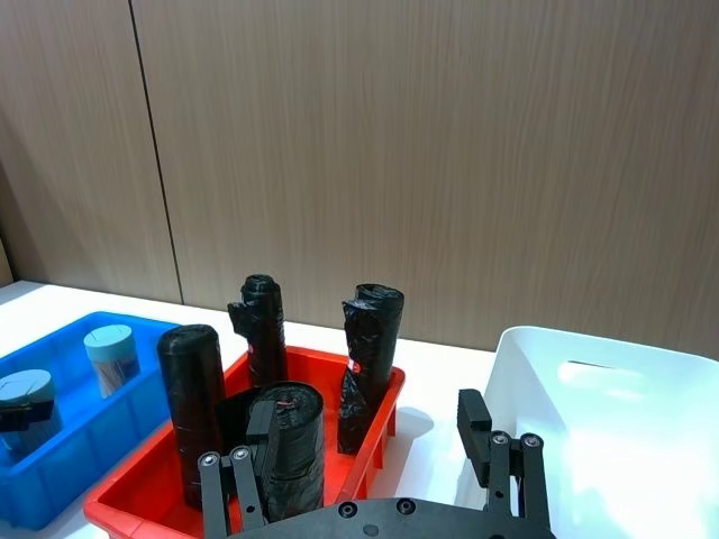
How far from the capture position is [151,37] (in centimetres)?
60.2

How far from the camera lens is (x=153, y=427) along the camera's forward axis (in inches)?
18.49

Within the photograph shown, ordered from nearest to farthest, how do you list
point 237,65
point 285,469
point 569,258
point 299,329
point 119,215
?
point 285,469 < point 569,258 < point 237,65 < point 299,329 < point 119,215

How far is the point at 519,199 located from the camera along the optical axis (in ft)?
1.754

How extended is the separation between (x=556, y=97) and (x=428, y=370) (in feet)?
1.178

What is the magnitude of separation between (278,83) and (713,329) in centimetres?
61.5

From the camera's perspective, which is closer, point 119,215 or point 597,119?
point 597,119

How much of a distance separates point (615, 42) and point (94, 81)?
2.252ft

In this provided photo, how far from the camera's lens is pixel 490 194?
54.3 centimetres

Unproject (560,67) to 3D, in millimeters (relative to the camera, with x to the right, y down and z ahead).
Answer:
(219, -219, 474)

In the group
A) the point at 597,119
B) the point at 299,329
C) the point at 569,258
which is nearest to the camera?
the point at 597,119

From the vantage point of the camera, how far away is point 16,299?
77.7 cm

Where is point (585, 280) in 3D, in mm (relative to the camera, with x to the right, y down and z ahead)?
(283, 13, 544)

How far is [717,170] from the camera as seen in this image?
463mm

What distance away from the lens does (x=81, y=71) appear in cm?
65.1

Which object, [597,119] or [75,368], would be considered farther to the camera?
[75,368]

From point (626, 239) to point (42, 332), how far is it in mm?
823

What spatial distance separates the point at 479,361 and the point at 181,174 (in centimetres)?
51.2

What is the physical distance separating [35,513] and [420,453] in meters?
0.337

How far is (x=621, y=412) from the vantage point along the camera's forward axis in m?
0.426

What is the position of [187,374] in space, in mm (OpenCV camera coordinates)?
(-127, 78, 330)

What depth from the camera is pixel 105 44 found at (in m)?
0.624

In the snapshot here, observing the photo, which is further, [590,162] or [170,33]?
[170,33]
